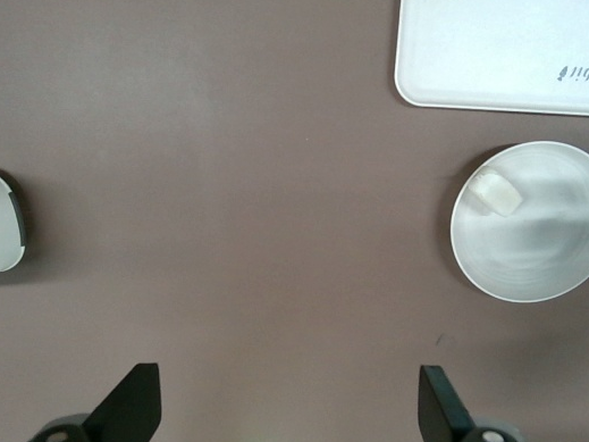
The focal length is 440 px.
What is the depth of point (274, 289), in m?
0.579
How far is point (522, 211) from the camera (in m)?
0.541
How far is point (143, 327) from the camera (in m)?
0.599
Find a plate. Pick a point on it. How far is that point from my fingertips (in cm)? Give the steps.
Where the fingertips would meet: pixel (289, 391), depth ≈ 16.4 cm
Plate: pixel (531, 255), depth ≈ 55.4 cm
Ahead = object depth − fingertip depth = 55.4 − 16.4 = 39.0 cm
Right of the fingertips ≈ 28.2 cm
Down from the fingertips ≈ -2.5 cm
Distance = √(ahead² + right² + down²) = √(39.0² + 28.2² + (-2.5)²) = 48.2 cm
